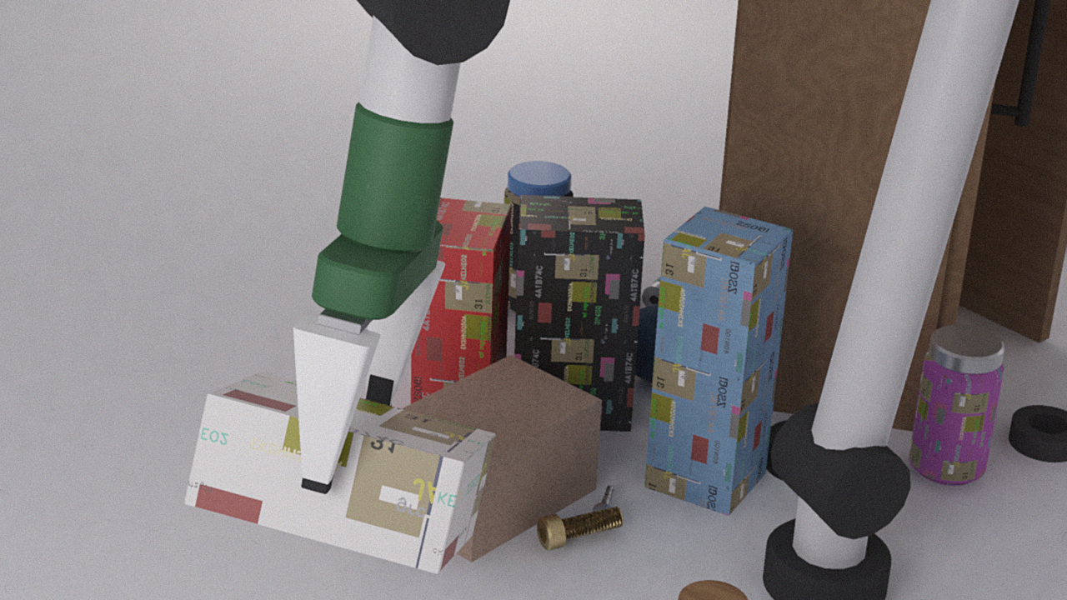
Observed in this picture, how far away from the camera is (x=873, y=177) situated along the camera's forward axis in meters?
1.408

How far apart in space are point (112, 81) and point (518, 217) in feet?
2.380

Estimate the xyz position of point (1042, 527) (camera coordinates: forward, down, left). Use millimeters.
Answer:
(1383, 171, -383)

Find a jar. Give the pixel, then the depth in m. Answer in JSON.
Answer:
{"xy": [957, 404], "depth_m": 1.390}

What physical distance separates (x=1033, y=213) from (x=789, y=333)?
27.6 cm

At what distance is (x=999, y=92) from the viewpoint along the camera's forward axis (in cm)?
159.2

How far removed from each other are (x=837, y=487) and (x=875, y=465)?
31mm

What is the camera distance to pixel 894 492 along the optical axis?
48.78 inches

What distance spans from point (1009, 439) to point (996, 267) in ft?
0.703

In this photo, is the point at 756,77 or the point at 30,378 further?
the point at 30,378

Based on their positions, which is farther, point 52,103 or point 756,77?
point 52,103

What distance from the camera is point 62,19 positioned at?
2.301m

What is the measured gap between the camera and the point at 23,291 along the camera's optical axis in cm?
165.8

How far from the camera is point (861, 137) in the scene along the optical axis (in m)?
1.395

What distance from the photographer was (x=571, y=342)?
1444mm

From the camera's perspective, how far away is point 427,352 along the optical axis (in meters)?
1.441

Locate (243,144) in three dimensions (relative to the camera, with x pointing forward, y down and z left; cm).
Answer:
(197.2, -16.7, 31.1)

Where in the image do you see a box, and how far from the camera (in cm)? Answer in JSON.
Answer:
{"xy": [378, 478], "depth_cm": 103.2}

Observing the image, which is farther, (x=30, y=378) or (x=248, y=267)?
(x=248, y=267)
